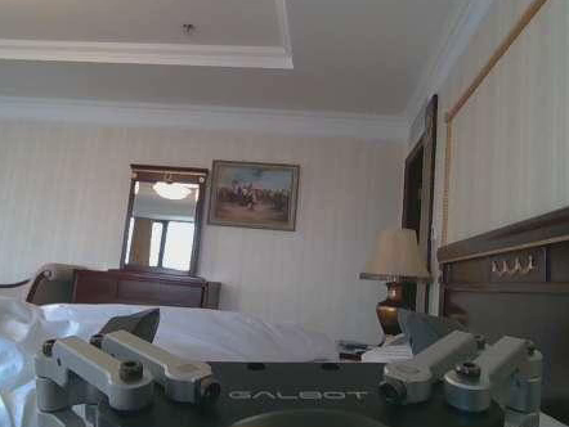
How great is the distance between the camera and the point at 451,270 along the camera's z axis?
242.5 cm

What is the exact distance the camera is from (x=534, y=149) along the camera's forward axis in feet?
5.425

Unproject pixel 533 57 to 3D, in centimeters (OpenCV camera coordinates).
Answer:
(84.2, -53.1, 173.3)

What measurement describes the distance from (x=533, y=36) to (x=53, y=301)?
12.019 ft

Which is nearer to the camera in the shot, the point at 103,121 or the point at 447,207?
the point at 447,207

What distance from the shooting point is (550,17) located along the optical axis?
162.9 centimetres

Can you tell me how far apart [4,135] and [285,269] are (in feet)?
9.649

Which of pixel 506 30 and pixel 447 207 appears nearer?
pixel 506 30

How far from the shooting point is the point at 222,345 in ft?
5.152

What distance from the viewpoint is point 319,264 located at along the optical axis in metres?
4.295

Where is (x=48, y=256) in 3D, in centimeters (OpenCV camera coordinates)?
(-212.7, 39.0, 442.7)

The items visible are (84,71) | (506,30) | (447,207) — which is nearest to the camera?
(506,30)

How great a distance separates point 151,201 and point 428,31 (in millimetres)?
2668

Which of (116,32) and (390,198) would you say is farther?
(390,198)

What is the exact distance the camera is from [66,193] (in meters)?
4.507

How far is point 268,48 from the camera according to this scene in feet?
11.616

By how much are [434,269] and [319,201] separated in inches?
61.78

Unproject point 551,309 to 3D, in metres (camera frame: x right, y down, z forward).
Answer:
(0.708, 0.255, 1.376)

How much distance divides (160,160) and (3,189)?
1521 millimetres

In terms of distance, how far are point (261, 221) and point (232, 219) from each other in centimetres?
26.0

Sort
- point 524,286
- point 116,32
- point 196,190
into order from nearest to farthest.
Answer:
point 524,286
point 116,32
point 196,190

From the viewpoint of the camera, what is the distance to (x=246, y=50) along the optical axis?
357.5cm

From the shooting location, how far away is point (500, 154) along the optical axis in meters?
1.994
